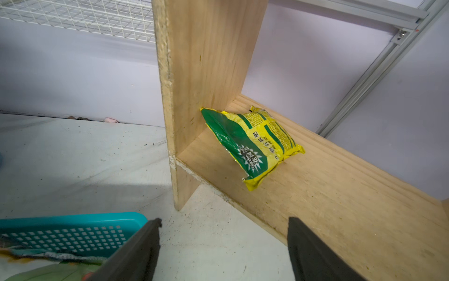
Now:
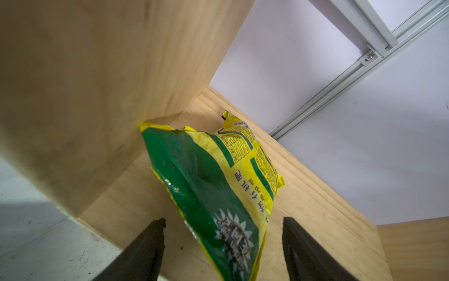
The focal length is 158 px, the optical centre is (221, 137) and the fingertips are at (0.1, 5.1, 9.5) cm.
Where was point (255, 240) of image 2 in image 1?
[263, 161]
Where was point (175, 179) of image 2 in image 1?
[218, 129]
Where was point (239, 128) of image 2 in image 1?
[258, 110]
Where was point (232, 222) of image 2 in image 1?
[248, 149]
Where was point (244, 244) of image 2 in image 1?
[255, 158]
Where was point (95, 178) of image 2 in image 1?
[184, 132]
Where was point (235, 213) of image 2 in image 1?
[251, 148]
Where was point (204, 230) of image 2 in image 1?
[231, 148]
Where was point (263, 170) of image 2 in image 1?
[274, 132]
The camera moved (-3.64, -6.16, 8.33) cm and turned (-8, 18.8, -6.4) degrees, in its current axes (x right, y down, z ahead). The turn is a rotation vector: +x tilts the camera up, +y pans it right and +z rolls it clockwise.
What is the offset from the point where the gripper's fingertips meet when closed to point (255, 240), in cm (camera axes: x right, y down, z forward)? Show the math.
In image 1: (263, 161)
Lens distortion: small
Without the rotation = (263, 161) rotated by (8, -18.8, 6.4) degrees = (208, 140)
Disparity in y = 140 - 240 = -100 px
Pixels from centre = 140 - 137 = 3 px
Depth = (focal length × move down - pixels from centre × move ahead) / disparity = (158 × (-6.16) - 3 × 8.33) / (-100) = (-973.28 - 24.99) / (-100) = -998.27 / (-100) = 10.0 cm
Right of the camera ≈ 2.1 cm
Down from the camera ≈ 6.1 cm
From the fingertips = (right, down, depth) - fingertips = (2.1, 6.1, 10.0) - (0.1, 5.1, 9.5) = (2.0, 1.0, 0.5) cm
Would the fingertips close on that exact spot? maybe
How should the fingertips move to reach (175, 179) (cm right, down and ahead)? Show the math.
In image 1: (218, 129)
Lens distortion: small
Without the rotation = (218, 129) rotated by (8, -18.8, 6.4) degrees = (166, 102)
Disparity in y = 102 - 179 = -77 px
Pixels from centre = 102 - 137 = -35 px
Depth = (focal length × move down - pixels from centre × move ahead) / disparity = (158 × (-6.16) - (-35) × 8.33) / (-77) = (-973.28 - (-291.55)) / (-77) = -681.73 / (-77) = 8.9 cm
Right of the camera ≈ -2.6 cm
Down from the camera ≈ 2.2 cm
From the fingertips = (right, down, depth) - fingertips = (-2.6, 2.2, 8.9) - (0.1, 5.1, 9.5) = (-2.7, -2.9, -0.6) cm
Would the fingertips close on that exact spot? no
